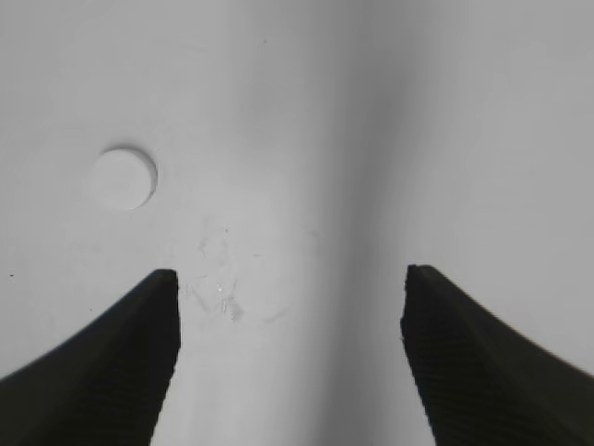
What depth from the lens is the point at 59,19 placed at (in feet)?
0.91

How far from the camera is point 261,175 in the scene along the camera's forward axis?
0.30 metres

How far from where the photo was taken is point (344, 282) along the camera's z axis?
31.3 centimetres

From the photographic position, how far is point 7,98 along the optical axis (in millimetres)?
286

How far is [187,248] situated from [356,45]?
0.561 feet

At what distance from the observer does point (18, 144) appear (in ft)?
0.96

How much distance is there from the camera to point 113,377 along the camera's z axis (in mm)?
81

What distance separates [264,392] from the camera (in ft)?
1.07

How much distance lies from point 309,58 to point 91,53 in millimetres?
134

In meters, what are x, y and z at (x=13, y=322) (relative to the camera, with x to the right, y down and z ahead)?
(-0.195, 0.080, 0.314)

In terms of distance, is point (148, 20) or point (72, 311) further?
point (72, 311)

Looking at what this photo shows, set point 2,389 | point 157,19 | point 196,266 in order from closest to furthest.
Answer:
point 2,389 < point 157,19 < point 196,266

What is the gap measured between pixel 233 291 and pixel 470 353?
244 millimetres

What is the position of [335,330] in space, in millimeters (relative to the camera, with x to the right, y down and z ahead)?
(25, 87, 319)

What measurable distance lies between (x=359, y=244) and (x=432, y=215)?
0.05 meters

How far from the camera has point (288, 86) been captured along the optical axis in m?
0.29

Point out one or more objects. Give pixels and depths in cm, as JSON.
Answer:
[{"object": "cap", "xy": [123, 178], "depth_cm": 29.7}]

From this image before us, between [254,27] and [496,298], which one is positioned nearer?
[254,27]
